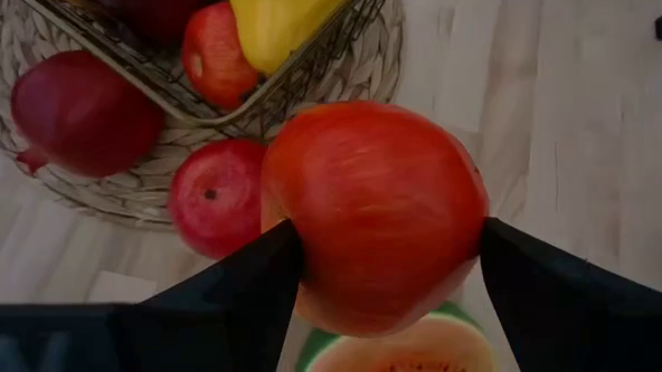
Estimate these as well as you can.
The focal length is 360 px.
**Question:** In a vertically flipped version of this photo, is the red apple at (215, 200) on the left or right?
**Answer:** Left

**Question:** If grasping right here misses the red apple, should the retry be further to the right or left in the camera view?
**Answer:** Left

